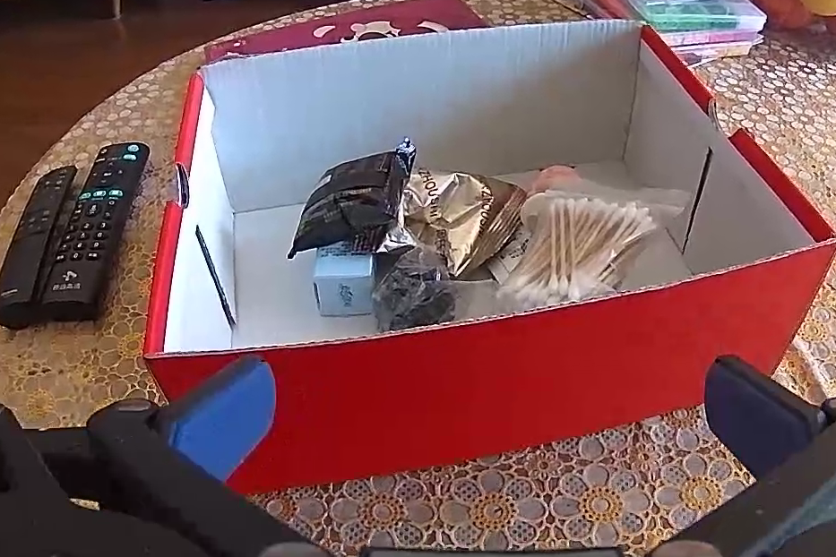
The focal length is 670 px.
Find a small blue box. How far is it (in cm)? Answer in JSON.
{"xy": [343, 282], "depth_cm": 34.0}
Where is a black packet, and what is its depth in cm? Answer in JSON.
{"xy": [355, 201], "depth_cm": 33.2}
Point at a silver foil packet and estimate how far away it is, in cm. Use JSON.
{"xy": [458, 214], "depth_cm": 37.6}
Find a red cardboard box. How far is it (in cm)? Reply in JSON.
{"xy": [498, 403], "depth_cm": 26.1}
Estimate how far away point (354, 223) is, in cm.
33.7
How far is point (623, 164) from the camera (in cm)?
47.0
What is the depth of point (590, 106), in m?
0.438
